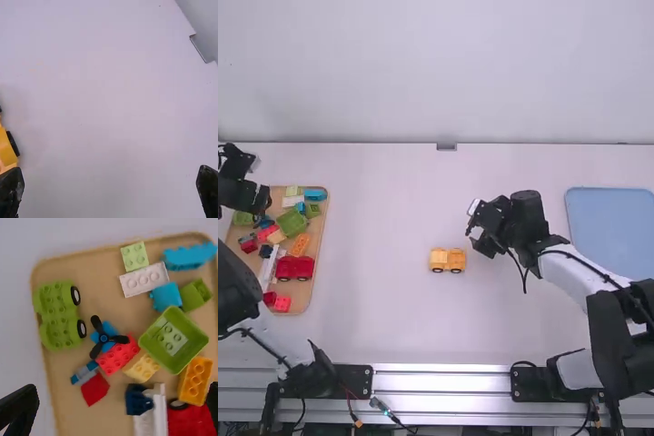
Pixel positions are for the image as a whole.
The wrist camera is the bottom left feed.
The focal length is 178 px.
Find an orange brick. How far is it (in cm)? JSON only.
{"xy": [195, 380], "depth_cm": 24.4}
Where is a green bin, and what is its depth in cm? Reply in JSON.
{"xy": [158, 354], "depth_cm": 23.1}
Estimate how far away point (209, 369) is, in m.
0.240
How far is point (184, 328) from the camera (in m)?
0.232
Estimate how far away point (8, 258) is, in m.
0.282
